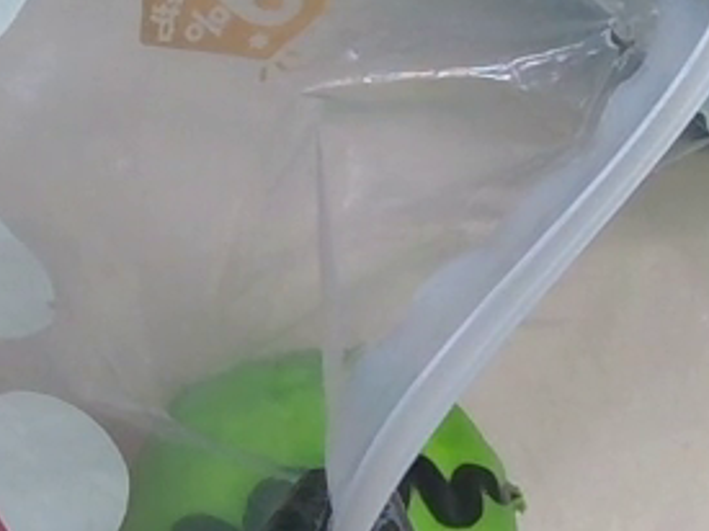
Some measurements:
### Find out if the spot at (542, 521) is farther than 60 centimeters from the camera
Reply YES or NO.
NO

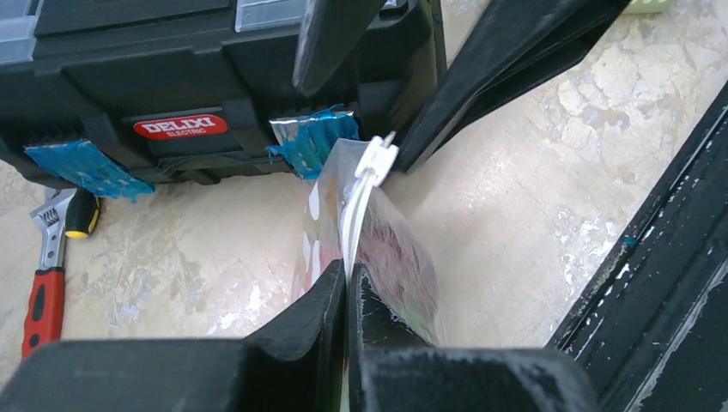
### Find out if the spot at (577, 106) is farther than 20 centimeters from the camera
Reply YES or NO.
YES

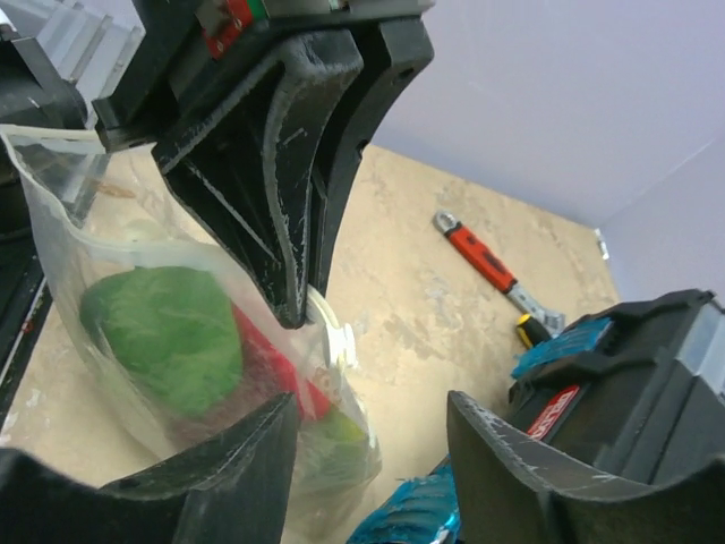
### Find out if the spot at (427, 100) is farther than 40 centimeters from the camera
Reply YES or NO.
YES

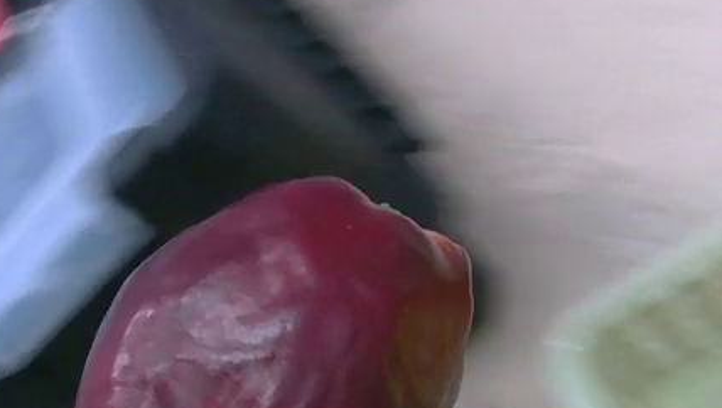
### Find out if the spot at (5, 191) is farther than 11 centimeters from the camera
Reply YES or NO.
YES

